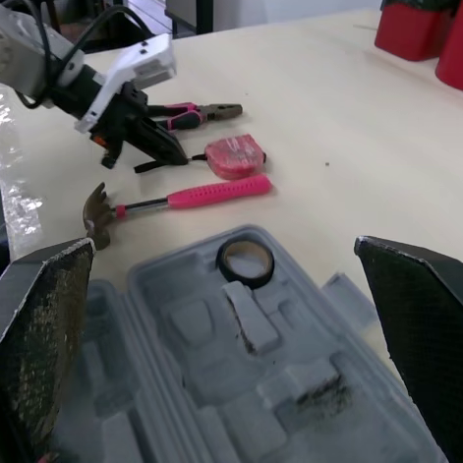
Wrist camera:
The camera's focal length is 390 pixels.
Question: Can I get the width of the tape roll located at (245, 247), in centimeters? Just the number.
Answer: 4.5

Question: depth of the tape roll located at (245, 247)
(Unit: centimeters) Just the number.
Answer: 30.8

